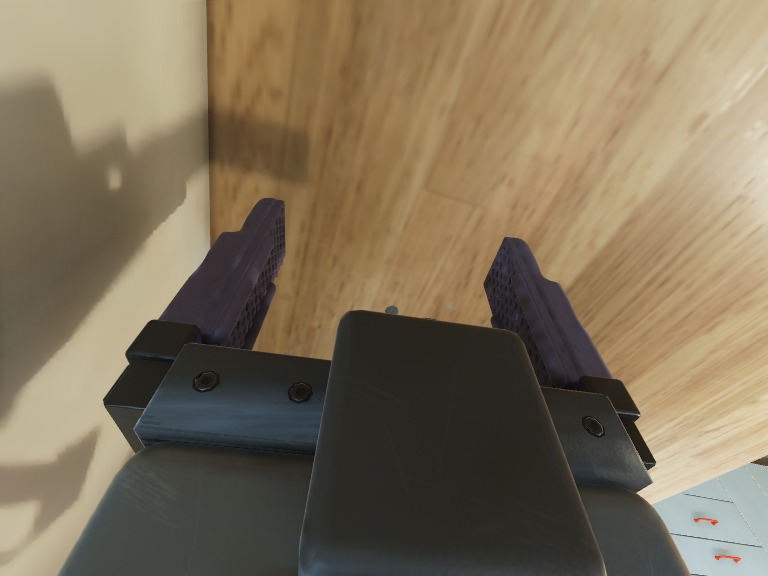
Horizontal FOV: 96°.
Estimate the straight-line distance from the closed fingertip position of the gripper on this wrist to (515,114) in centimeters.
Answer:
9.4

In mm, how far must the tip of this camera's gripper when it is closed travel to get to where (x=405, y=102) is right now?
75

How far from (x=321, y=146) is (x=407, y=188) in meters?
0.05

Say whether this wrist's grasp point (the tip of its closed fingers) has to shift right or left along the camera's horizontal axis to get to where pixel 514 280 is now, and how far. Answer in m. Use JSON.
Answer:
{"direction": "right", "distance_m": 0.045}

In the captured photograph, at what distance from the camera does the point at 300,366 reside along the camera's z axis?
0.236 ft

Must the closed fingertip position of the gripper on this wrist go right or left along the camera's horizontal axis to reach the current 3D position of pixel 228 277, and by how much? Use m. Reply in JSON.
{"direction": "left", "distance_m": 0.049}

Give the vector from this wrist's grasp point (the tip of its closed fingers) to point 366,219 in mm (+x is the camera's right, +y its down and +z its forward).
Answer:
(-14, -23, 58)

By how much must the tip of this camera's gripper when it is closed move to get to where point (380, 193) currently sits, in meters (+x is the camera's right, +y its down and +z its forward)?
(-0.006, -0.036, 0.047)

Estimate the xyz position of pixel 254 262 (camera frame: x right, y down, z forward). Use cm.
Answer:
(-4.1, -0.8, 11.1)

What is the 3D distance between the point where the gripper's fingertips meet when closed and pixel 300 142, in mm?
81

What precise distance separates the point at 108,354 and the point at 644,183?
0.28 meters

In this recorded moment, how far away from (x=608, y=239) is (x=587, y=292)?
0.04 m

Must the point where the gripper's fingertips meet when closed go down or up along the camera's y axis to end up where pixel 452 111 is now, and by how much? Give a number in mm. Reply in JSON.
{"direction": "up", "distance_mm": 69}

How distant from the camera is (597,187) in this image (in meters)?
0.20

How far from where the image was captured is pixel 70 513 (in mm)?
145

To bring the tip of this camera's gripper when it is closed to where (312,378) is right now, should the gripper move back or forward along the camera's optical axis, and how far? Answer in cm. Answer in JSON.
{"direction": "back", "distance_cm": 8.7}

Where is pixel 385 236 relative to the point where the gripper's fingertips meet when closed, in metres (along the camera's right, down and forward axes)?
(-0.003, -0.014, 0.066)

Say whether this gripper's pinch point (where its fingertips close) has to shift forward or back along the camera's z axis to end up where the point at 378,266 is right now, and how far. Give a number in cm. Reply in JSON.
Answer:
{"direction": "forward", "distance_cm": 8.1}

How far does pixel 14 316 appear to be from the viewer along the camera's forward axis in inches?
3.67

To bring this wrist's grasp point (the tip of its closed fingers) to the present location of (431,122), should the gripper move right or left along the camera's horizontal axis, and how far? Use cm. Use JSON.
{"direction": "right", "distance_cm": 2.1}
